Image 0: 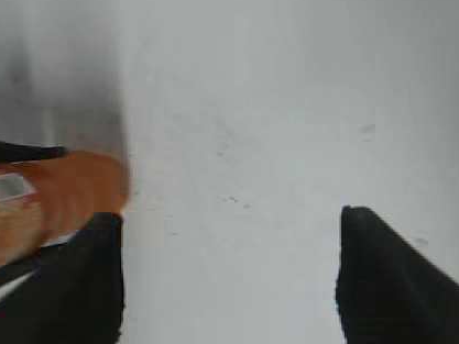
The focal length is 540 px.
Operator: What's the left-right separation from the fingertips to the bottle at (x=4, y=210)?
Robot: left by 11.9 centimetres
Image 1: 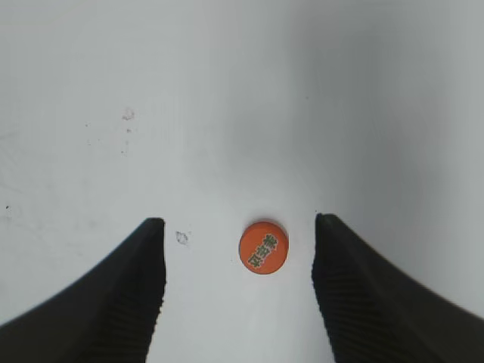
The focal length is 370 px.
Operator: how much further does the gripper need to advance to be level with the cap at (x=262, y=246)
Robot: 7.7 centimetres
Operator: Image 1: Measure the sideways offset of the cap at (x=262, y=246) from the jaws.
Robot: right by 1.4 centimetres
